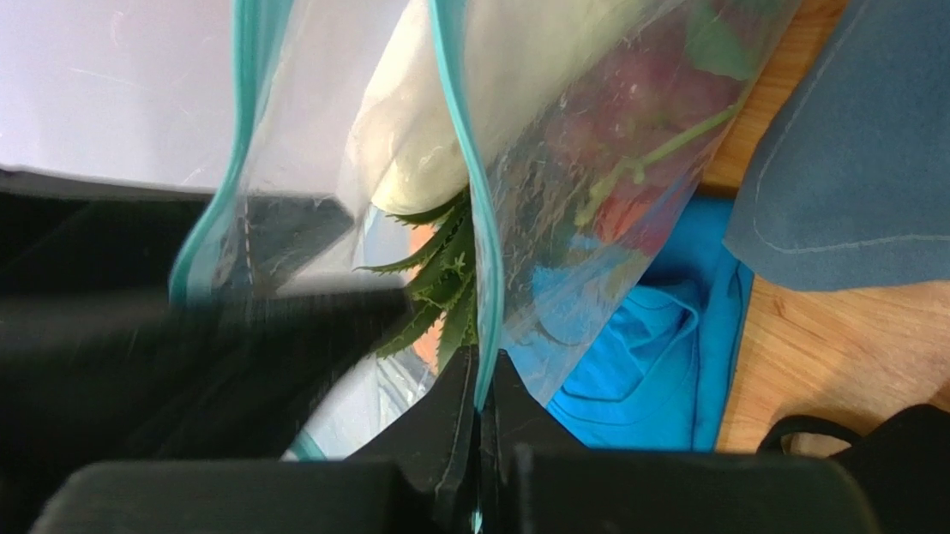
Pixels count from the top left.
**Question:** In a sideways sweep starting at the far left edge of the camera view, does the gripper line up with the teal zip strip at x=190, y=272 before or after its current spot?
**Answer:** Before.

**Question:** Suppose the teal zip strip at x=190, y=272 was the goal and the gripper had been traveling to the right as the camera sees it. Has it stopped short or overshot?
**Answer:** Overshot.

